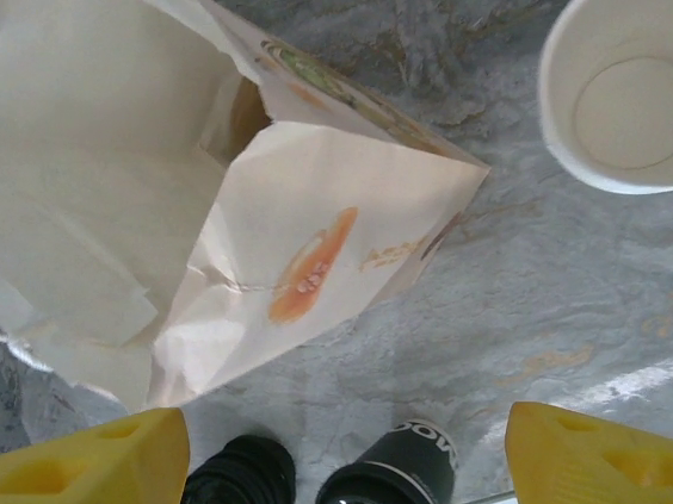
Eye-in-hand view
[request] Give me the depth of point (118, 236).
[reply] About 24.3 centimeters
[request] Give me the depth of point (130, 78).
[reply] About 30.6 centimeters
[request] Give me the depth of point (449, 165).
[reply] About 23.9 centimeters
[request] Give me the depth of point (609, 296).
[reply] About 31.9 centimeters
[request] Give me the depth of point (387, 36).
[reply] About 37.1 centimeters
